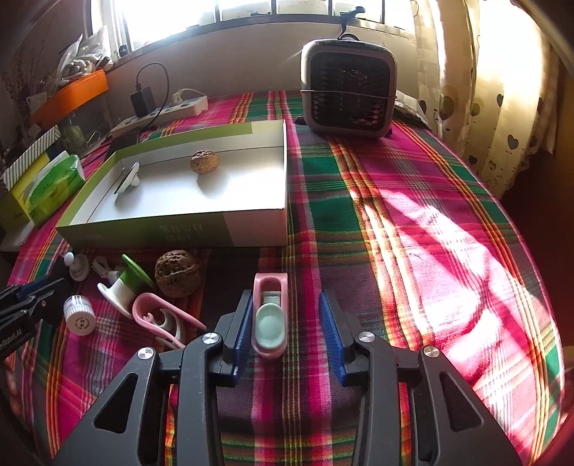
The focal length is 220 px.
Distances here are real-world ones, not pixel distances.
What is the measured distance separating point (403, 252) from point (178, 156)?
265mm

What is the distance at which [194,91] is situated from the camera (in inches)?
16.40

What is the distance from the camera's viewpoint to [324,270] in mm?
139

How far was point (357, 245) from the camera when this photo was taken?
0.495 feet

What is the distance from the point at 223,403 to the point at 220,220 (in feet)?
0.348

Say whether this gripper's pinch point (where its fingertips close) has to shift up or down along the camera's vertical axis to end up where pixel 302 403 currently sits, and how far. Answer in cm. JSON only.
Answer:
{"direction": "down", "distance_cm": 4.5}

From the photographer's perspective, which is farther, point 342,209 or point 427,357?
point 342,209

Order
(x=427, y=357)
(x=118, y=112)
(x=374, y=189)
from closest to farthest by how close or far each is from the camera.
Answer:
(x=427, y=357) → (x=374, y=189) → (x=118, y=112)

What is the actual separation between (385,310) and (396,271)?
0.030m

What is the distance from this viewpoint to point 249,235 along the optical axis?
14.3cm

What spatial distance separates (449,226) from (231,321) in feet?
0.626

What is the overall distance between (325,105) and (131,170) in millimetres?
240

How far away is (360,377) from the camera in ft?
0.208

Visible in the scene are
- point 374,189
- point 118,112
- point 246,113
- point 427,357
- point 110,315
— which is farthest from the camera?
point 118,112

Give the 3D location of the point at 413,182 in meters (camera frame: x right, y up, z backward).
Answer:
(0.133, 0.061, -0.198)

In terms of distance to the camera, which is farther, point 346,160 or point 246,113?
point 246,113

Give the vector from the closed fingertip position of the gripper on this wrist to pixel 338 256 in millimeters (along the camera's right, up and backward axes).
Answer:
(35, 26, -17)

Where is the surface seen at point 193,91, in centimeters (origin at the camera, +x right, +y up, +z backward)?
(-22.3, 36.4, -41.5)

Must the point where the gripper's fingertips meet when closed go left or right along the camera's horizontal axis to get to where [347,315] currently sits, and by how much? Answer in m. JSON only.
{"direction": "right", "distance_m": 0.026}

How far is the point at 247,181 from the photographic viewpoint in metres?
0.201

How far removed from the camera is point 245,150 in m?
0.238

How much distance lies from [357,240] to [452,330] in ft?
0.313

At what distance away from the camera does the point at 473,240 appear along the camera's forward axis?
0.482ft

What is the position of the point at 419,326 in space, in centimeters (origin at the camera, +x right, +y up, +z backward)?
(8.1, -5.2, -10.9)

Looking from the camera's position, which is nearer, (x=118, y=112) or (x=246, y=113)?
(x=246, y=113)

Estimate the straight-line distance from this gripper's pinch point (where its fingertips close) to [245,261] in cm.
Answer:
3.9

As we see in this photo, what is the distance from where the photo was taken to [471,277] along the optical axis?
0.125 m
